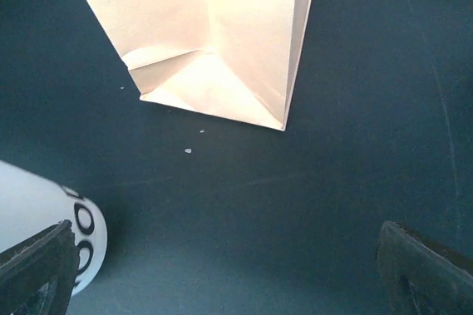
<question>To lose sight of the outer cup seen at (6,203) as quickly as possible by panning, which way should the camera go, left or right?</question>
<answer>right</answer>
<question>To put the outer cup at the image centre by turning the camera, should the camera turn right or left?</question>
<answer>left</answer>
